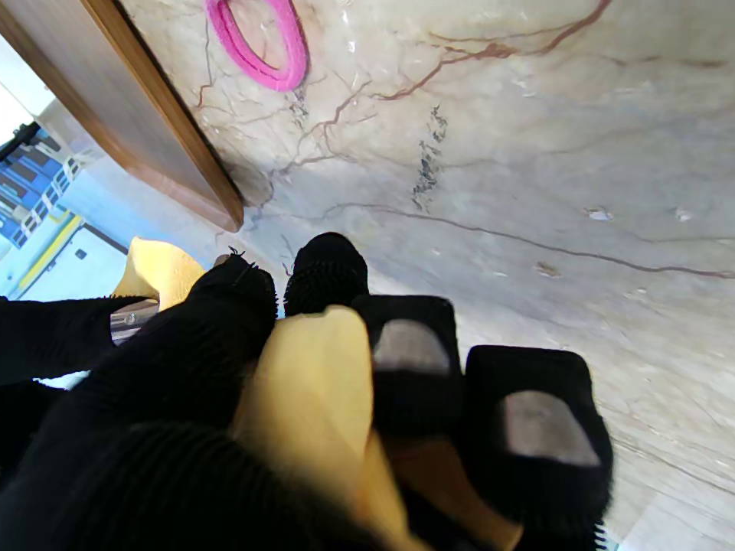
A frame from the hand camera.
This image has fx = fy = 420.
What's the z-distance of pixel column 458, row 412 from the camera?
0.081 m
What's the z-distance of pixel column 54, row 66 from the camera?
0.294 m
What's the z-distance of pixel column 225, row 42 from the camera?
0.139 m
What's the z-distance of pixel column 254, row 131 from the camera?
0.192 m
